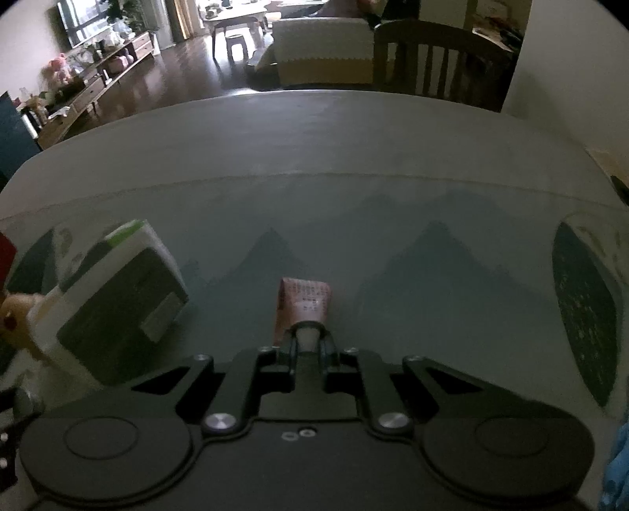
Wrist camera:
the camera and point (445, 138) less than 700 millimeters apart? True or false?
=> True.
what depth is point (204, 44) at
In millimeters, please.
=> Roughly 2854 millimeters.
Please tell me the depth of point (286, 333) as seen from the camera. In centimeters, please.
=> Roughly 12.4 centimeters.
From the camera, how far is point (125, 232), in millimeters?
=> Roughly 159 millimeters.
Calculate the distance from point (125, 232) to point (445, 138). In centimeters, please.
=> Roughly 32.3 centimeters.
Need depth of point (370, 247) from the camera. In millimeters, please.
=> Roughly 212 millimeters.
